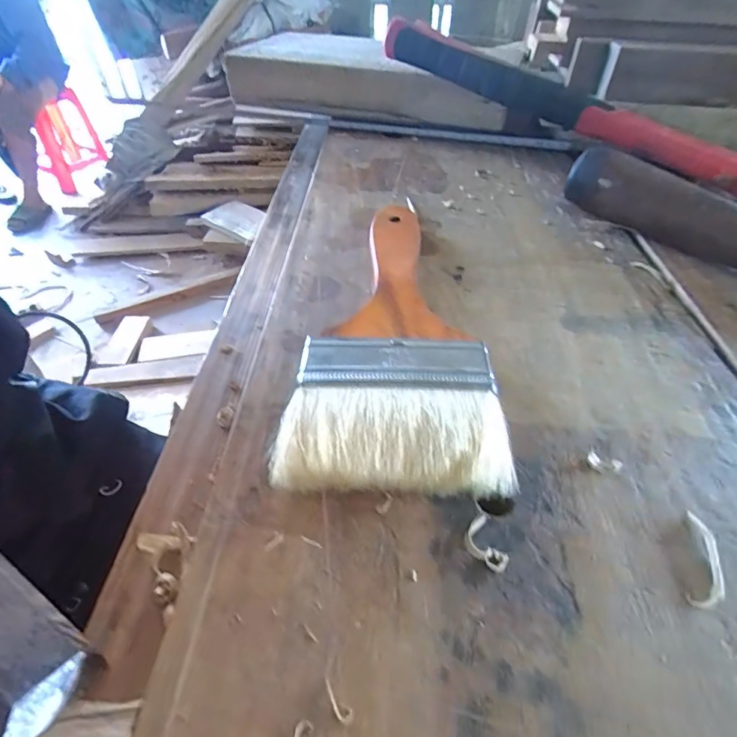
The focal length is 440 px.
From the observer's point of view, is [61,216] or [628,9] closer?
[628,9]

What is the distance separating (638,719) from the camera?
4.06 inches

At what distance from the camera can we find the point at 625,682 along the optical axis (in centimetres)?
10.8

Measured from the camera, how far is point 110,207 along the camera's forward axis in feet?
6.878

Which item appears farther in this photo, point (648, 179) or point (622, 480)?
point (648, 179)

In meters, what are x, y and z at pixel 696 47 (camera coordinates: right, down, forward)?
(0.250, -0.244, 0.331)

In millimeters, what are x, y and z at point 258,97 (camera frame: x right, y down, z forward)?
(-114, -278, 448)

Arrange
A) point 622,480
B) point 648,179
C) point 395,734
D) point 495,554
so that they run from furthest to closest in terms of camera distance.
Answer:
1. point 648,179
2. point 622,480
3. point 495,554
4. point 395,734

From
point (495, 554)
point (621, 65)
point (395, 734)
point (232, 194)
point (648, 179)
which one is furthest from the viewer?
point (232, 194)

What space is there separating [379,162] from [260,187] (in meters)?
1.870

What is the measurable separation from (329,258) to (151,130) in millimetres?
2390

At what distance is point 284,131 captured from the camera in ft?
6.478

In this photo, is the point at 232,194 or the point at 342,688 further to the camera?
the point at 232,194

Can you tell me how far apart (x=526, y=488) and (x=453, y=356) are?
0.055 meters

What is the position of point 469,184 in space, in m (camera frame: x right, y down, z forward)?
(0.073, -0.132, 0.314)

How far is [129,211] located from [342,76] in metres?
2.088

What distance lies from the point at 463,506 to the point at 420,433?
0.027 m

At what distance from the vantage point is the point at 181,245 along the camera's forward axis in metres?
1.984

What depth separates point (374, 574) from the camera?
0.125 metres

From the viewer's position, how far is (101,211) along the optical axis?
213.7 centimetres

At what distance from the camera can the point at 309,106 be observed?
0.409m

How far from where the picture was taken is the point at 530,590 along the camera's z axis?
12.3 centimetres

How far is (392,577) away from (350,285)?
0.466 ft
